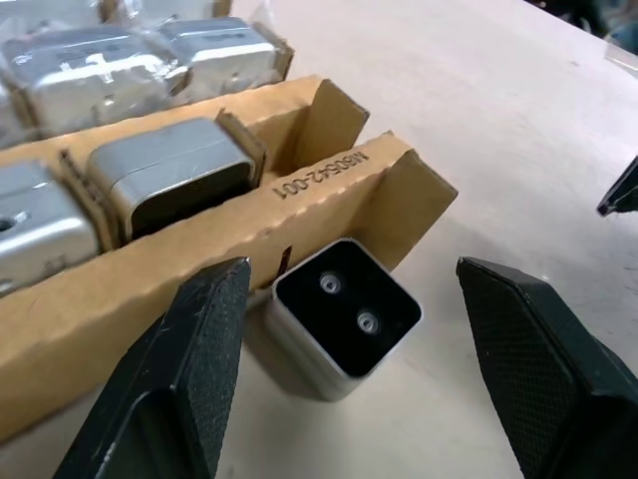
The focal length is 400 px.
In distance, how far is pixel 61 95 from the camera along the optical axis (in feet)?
0.368

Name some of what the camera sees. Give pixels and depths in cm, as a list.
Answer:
- divider tray (329, 201): 13.0 cm

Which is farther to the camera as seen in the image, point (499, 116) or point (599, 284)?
point (499, 116)

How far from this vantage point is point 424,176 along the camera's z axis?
0.444 feet

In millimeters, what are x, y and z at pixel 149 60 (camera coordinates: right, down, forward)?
(-55, -60, 127)

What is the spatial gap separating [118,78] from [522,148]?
24.9 cm

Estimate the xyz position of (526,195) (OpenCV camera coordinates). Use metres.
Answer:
(0.123, -0.029, 0.232)

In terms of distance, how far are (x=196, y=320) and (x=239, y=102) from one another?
0.104m

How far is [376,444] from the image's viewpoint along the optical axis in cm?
12.2

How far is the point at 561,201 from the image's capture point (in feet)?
0.782

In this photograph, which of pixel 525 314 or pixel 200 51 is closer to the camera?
pixel 525 314

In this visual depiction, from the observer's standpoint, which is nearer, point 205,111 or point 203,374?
point 203,374

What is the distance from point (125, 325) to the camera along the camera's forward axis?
3.74 inches

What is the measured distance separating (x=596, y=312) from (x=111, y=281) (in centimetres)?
20.5

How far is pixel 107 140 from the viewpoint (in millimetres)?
118

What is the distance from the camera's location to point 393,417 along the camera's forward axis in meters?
0.129

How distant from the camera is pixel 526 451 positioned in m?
0.072

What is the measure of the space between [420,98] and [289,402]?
0.223 meters
